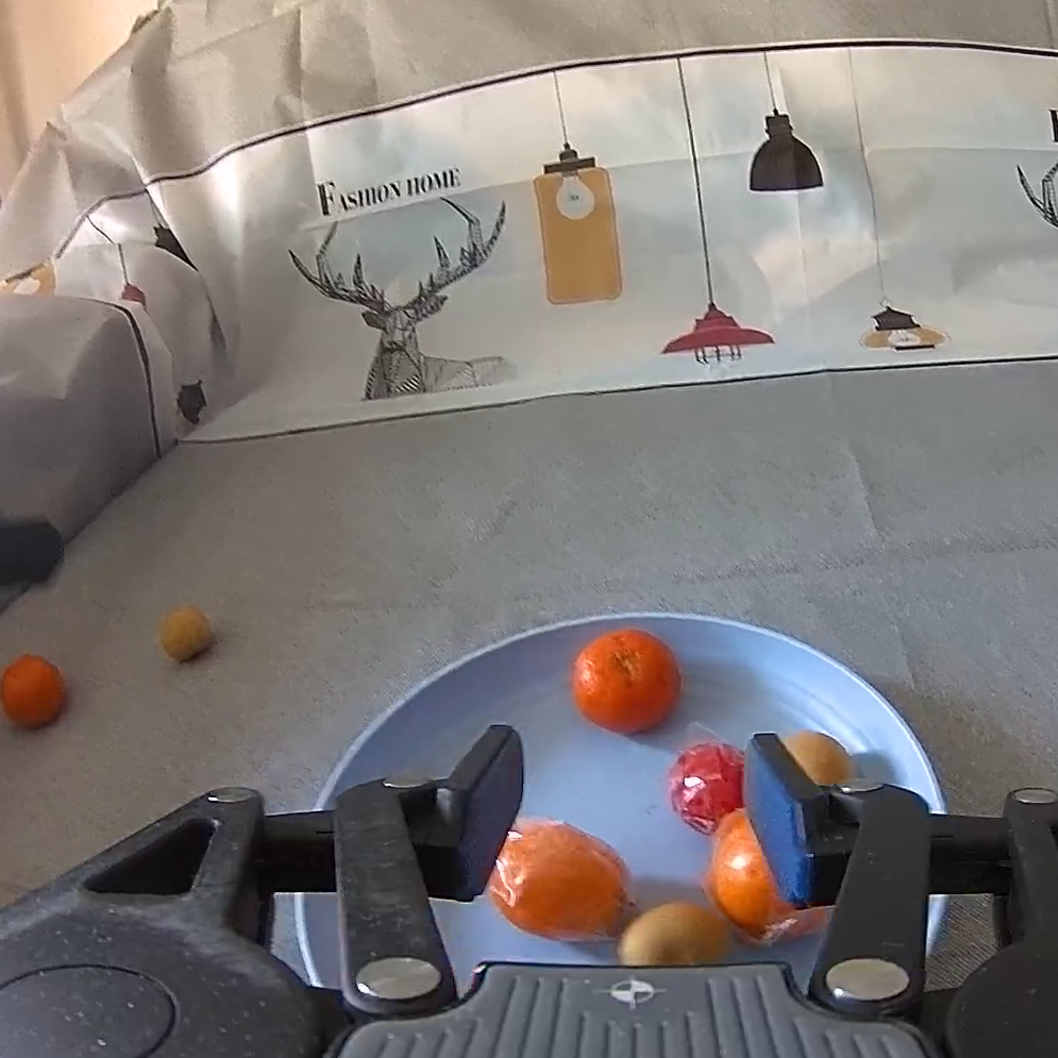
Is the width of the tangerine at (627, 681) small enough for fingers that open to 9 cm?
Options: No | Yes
Yes
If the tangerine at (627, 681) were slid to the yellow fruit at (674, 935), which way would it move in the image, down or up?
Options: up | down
down
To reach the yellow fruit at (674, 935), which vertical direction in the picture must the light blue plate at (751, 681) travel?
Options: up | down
down
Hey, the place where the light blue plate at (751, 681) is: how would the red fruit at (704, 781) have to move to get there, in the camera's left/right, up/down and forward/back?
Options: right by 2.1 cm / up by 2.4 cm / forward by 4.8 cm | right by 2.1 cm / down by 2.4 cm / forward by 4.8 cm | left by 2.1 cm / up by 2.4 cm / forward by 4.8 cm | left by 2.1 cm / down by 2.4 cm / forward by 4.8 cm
right by 2.1 cm / up by 2.4 cm / forward by 4.8 cm
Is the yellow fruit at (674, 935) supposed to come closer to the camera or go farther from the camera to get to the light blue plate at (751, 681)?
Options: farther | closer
farther
